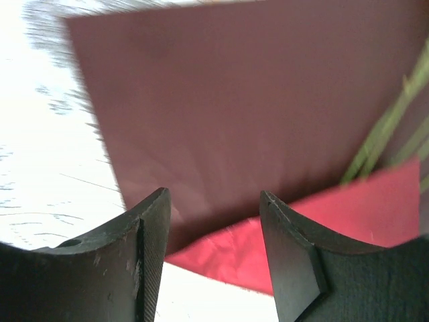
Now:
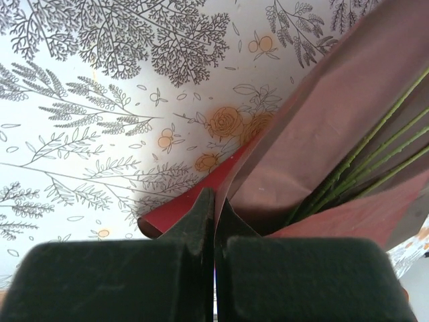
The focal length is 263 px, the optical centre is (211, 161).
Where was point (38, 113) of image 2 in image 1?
[84, 128]
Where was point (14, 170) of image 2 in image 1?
[59, 178]
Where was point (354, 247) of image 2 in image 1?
on the gripper
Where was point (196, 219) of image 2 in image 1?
on the gripper
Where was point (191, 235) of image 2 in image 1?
on the gripper
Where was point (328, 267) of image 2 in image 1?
on the gripper
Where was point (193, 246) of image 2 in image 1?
on the gripper
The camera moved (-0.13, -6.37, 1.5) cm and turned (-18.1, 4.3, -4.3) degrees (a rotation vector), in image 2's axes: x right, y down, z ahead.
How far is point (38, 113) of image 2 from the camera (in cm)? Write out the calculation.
Match in image 1: (84, 128)
Lens distortion: small
Corrected for the turn = (84, 128) rotated by (18.1, -4.3, 4.3) degrees = (50, 21)
Parallax in y = 21 - 113 = -92 px
Pixels from centre = 21 - 161 = -140 px
Depth = (focal length * move down - pixels from centre * move ahead) / parallax = (263 * (-6.37) - (-140) * 1.5) / (-92) = (-1675.31 - (-210)) / (-92) = -1465.31 / (-92) = 15.9 cm
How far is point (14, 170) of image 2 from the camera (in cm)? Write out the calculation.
Match in image 1: (59, 178)
Lens distortion: small
Corrected for the turn = (59, 178) rotated by (18.1, -4.3, 4.3) degrees = (27, 79)
Parallax in y = 79 - 170 = -91 px
Pixels from centre = 79 - 161 = -82 px
Depth = (focal length * move down - pixels from centre * move ahead) / parallax = (263 * (-6.37) - (-82) * 1.5) / (-91) = (-1675.31 - (-123)) / (-91) = -1552.31 / (-91) = 17.1 cm
